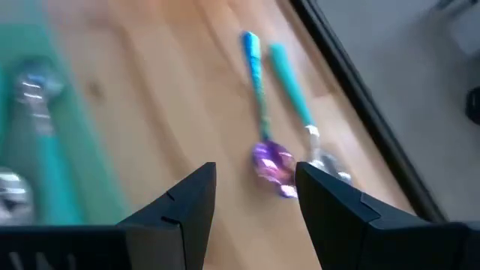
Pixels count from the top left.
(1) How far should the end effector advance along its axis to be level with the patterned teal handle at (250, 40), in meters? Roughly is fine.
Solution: ~0.23 meters.
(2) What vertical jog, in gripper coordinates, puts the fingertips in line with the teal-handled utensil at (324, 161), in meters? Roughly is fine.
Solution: Down by 0.06 meters.
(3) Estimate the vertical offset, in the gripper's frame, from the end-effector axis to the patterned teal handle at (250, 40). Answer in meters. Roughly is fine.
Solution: Up by 0.06 meters.
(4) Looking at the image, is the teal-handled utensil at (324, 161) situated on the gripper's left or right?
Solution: Right.
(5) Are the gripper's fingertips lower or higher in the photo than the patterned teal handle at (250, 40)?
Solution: Lower.
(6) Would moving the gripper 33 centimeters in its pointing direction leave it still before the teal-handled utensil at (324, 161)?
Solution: No.
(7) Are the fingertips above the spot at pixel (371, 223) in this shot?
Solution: Yes.
